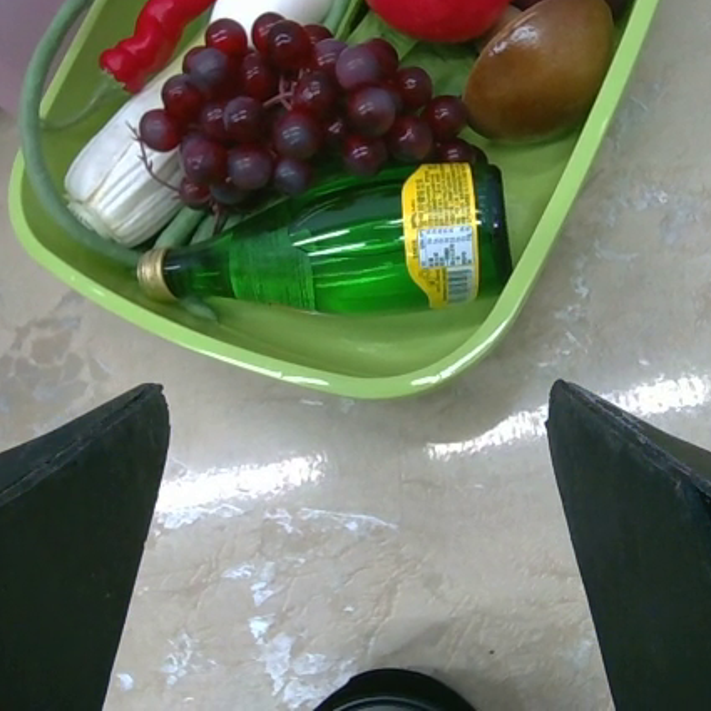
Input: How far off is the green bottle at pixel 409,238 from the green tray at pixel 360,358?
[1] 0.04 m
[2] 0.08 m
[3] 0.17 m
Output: [2]
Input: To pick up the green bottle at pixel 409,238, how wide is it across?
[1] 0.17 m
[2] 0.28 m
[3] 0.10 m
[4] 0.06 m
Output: [4]
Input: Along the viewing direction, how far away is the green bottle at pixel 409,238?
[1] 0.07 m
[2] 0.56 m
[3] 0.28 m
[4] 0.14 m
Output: [3]
